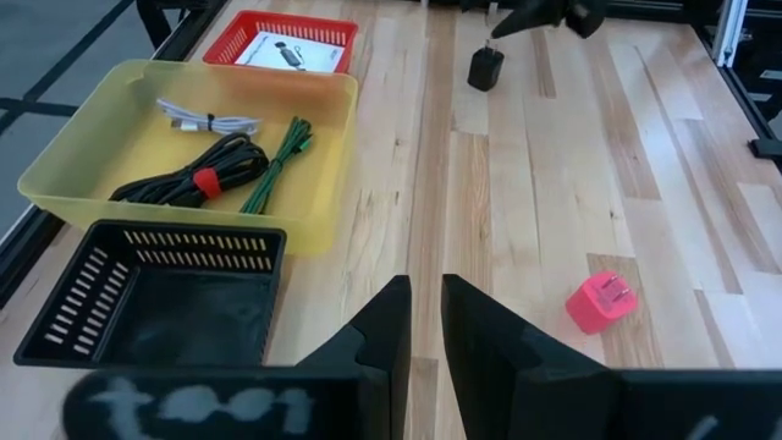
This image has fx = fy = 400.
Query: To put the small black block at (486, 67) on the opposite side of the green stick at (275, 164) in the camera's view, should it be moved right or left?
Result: left
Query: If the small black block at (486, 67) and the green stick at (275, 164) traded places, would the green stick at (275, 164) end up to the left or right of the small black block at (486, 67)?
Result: right
